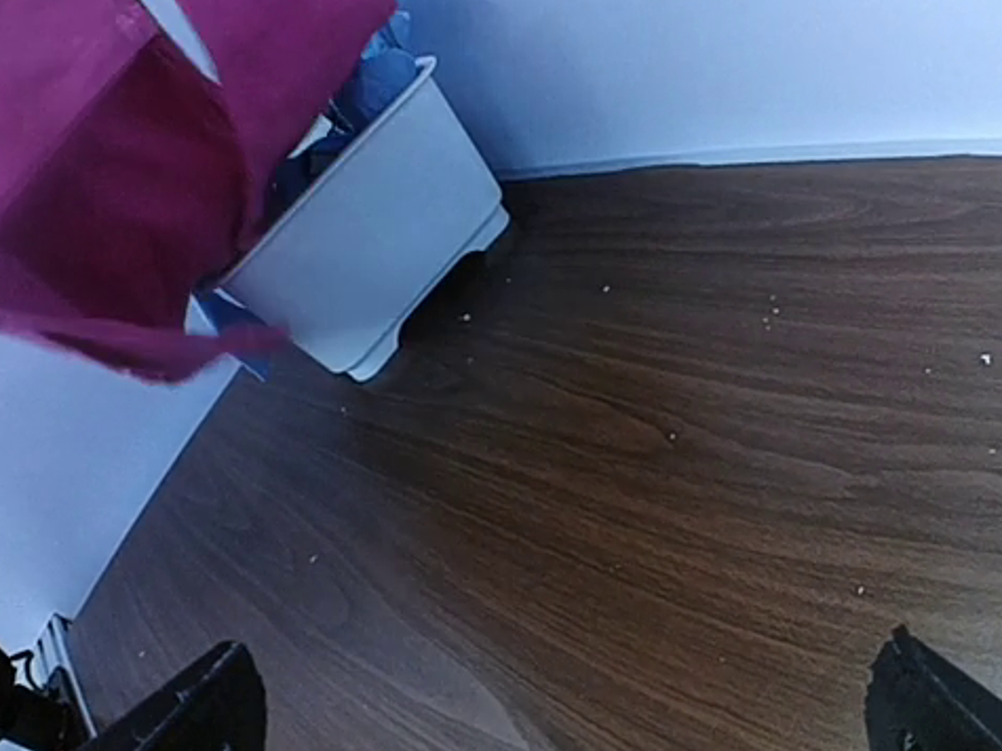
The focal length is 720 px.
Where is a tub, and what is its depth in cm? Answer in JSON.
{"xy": [368, 224], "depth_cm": 57.2}
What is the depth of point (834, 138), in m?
0.498
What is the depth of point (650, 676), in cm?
31.6
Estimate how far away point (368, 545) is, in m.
0.486
